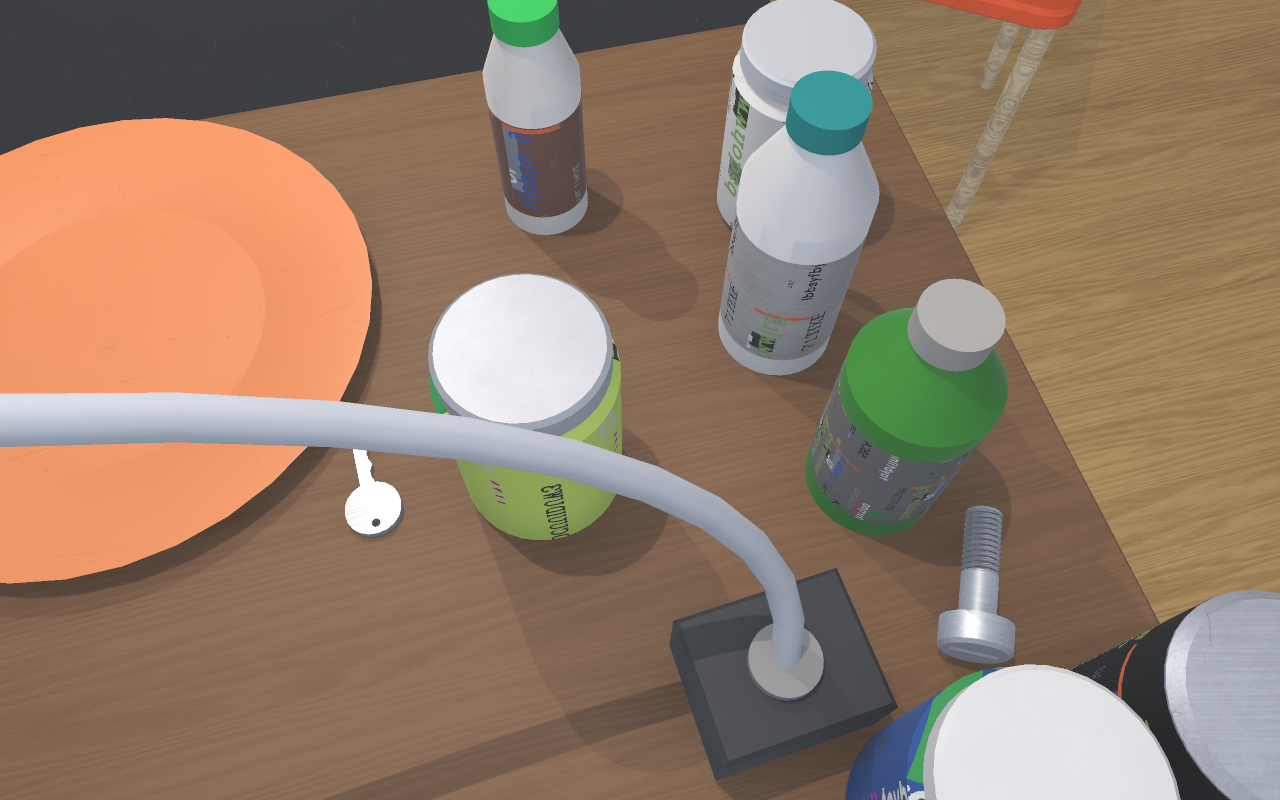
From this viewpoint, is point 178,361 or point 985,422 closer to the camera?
point 985,422

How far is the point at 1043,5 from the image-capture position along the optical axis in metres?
1.126

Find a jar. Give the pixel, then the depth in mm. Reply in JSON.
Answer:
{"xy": [534, 383], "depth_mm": 330}

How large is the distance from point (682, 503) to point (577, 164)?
0.249 m

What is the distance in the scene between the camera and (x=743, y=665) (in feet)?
1.156

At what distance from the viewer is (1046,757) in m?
0.269

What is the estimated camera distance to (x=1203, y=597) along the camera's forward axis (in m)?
1.254

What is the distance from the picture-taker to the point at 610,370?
340 mm

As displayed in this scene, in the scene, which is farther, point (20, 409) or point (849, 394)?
point (849, 394)

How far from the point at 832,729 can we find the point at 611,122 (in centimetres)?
35.8

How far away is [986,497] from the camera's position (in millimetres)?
434

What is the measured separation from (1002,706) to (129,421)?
246mm

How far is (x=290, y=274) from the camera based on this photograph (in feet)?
1.570

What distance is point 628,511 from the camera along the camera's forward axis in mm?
429

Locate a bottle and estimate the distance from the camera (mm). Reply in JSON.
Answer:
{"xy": [909, 408], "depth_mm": 336}

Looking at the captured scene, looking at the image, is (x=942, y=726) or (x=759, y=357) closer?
(x=942, y=726)

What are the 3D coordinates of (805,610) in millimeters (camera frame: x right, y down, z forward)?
(65, 82, 362)

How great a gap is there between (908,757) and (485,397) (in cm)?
18.2

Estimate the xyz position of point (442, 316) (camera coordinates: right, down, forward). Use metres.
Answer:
(-0.073, -0.031, 0.344)
